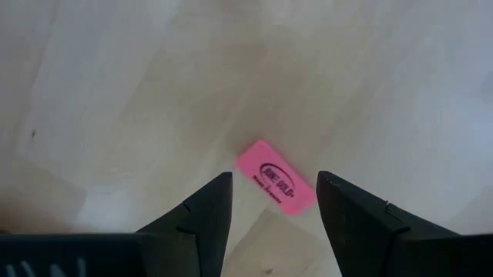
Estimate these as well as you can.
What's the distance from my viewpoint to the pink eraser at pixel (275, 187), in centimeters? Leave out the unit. 13.4
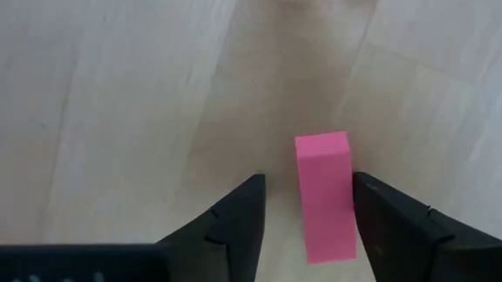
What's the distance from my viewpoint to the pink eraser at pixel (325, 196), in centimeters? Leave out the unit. 9.8
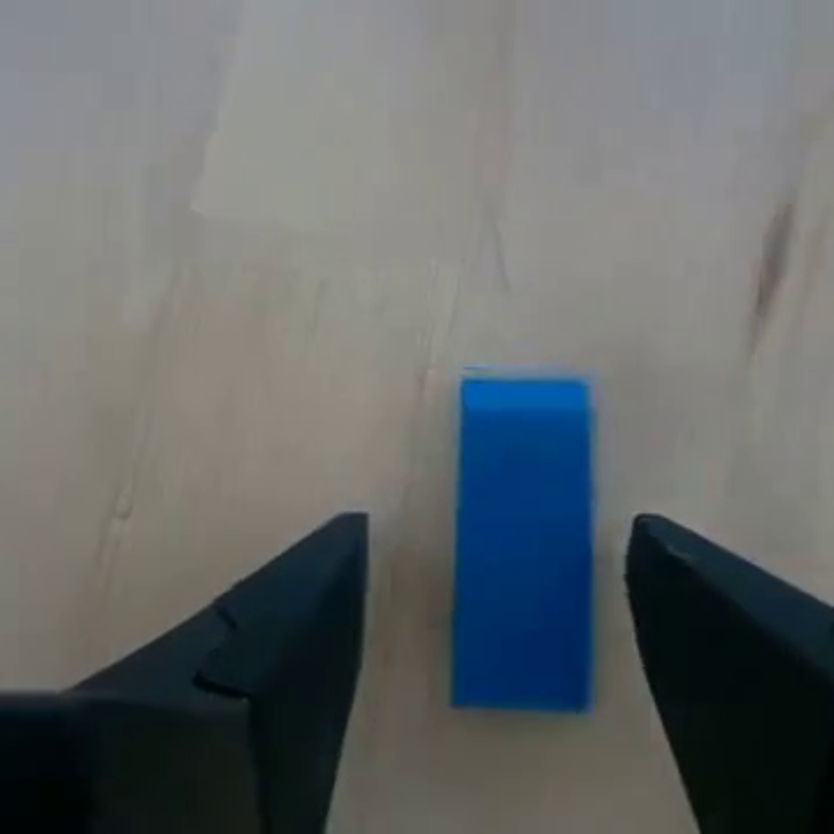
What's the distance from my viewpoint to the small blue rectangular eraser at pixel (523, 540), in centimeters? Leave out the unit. 10.8
